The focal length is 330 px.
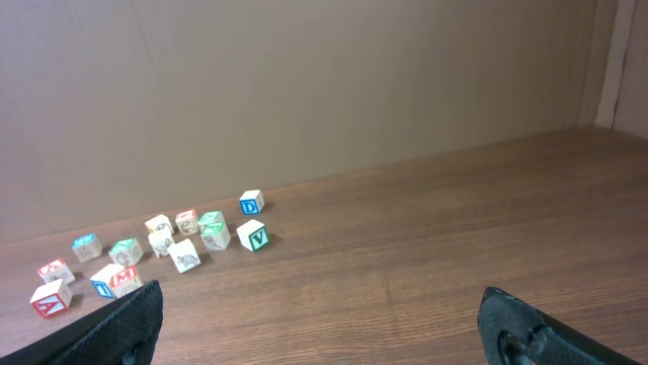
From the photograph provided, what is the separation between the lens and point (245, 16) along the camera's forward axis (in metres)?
0.510

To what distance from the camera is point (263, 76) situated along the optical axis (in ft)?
1.799

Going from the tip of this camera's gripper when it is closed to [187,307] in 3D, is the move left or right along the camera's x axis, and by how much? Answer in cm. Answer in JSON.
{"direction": "left", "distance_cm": 15.3}

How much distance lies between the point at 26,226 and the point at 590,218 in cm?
93.2

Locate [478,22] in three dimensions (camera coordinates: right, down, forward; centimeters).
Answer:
(25.5, -25.6, 52.7)

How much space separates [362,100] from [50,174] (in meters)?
0.589

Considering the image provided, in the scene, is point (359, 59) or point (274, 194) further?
point (274, 194)

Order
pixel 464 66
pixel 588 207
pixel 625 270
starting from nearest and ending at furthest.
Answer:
1. pixel 625 270
2. pixel 588 207
3. pixel 464 66

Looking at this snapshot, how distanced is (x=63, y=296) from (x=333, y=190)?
40.7 centimetres

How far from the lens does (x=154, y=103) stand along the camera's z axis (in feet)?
1.830

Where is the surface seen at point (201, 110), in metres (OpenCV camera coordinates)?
(-0.206, -0.124, 0.567)

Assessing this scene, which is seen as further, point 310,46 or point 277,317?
point 310,46

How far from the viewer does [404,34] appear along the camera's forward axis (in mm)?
531

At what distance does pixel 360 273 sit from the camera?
36.9 centimetres

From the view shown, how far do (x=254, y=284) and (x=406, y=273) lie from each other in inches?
6.91

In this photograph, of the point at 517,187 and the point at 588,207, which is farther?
the point at 517,187

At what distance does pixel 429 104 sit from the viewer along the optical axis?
1.906ft

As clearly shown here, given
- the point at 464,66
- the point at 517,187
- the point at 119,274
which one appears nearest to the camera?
the point at 119,274

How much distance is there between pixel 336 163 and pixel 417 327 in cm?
37.4

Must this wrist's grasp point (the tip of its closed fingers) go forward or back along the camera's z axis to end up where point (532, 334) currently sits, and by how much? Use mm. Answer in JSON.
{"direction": "back", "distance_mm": 24}

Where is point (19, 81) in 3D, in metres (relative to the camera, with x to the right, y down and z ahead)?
(-0.492, -0.163, 0.531)

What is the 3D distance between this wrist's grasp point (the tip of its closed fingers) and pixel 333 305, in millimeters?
256

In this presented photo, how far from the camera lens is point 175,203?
64.0 centimetres

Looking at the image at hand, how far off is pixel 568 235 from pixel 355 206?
0.265 meters

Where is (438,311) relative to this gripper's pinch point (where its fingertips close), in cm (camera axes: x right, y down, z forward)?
(10.8, 8.4, 20.5)

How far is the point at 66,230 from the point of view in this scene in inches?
25.40

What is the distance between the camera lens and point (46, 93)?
54.1 cm
